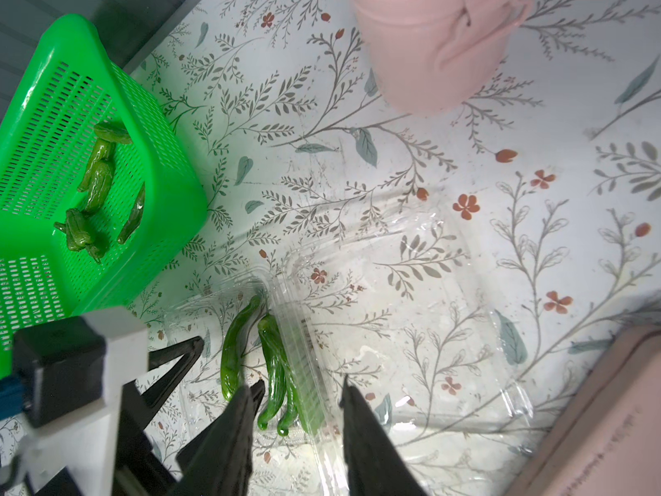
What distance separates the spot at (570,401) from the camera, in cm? That's 19.9 centimeters.
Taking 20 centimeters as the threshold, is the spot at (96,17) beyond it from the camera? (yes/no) Yes.
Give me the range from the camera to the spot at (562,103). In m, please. The depth is 0.202 meters.
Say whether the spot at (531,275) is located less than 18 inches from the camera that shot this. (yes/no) Yes.
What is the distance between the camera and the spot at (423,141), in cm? 23.0 centimeters, roughly.
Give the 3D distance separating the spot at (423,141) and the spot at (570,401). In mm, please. I'd say 191 millimeters.
